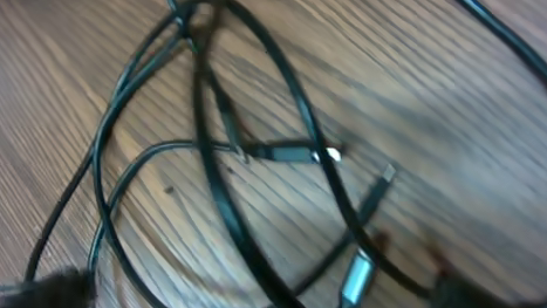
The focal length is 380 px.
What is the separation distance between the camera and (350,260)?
0.603ft

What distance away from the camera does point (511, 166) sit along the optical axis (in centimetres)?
16.5

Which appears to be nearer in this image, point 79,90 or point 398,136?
point 398,136

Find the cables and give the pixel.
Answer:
(218, 179)

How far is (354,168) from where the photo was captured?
18.5cm

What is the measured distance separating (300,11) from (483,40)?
87 millimetres

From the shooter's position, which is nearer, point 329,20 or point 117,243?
point 329,20

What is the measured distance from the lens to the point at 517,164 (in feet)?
0.539

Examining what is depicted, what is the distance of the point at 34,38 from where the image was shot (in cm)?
25.4

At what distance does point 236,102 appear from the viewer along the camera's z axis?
0.206m

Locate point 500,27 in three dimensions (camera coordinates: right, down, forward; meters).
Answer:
(0.100, -0.056, 0.167)

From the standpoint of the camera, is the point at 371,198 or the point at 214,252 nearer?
the point at 371,198

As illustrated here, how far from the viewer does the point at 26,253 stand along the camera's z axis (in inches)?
9.76

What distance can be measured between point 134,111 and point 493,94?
0.622ft

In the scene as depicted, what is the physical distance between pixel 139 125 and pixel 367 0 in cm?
14.4

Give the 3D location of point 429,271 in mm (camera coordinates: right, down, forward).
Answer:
(70, 53, 173)

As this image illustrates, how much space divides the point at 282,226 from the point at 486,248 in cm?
9.2

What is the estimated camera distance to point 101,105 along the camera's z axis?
233 mm
